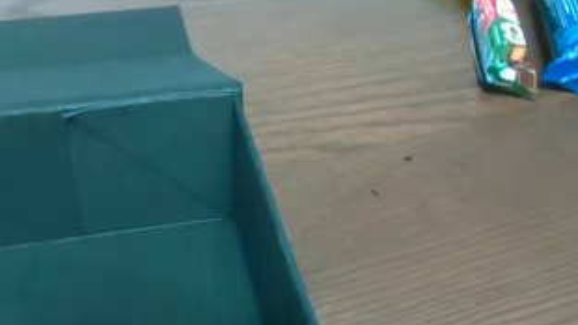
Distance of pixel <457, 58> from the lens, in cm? 45.4 cm
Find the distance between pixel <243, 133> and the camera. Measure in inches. 10.3 in
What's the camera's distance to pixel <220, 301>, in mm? 273 mm
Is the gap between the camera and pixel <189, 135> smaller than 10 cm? No
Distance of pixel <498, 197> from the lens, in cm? 34.2 cm
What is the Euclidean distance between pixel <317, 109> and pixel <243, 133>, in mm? 141 mm
